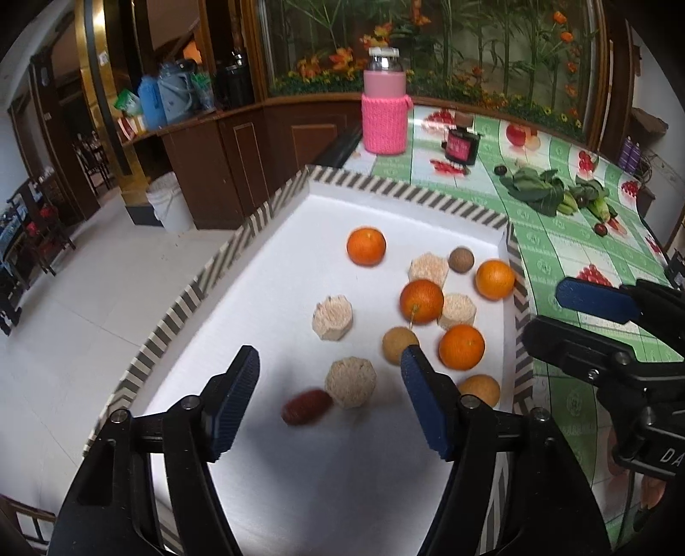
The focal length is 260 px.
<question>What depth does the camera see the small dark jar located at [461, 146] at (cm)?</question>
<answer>about 35.2 centimeters</answer>
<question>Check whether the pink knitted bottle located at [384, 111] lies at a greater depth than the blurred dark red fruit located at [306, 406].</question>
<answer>yes</answer>
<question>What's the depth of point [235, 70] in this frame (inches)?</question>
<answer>about 35.3 inches</answer>
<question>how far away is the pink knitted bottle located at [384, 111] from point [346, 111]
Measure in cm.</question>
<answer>about 87.2 centimeters</answer>
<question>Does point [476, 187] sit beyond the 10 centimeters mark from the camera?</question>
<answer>yes</answer>
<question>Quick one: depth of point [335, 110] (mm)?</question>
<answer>about 1043 millimeters</answer>
